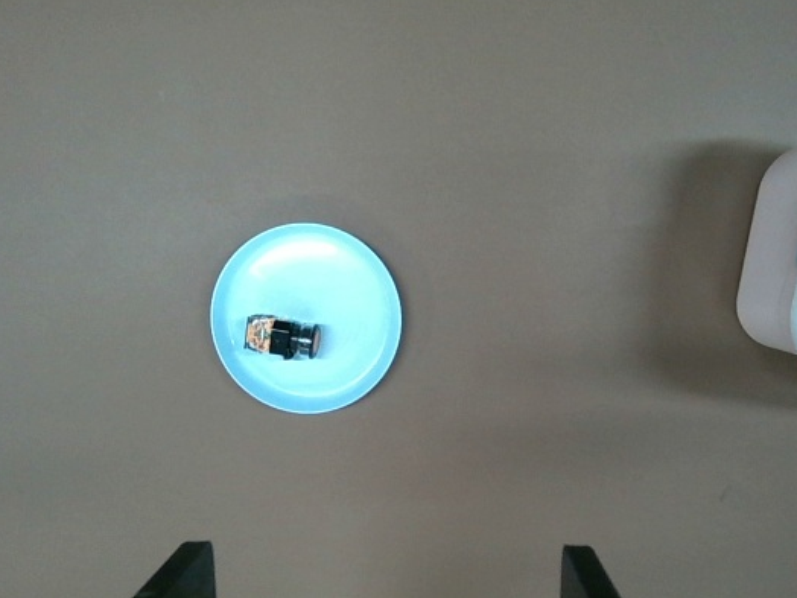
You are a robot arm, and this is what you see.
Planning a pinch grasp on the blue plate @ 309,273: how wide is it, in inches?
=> Approx. 7.3 inches.
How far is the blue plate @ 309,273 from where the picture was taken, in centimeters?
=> Approx. 58.5 centimeters.
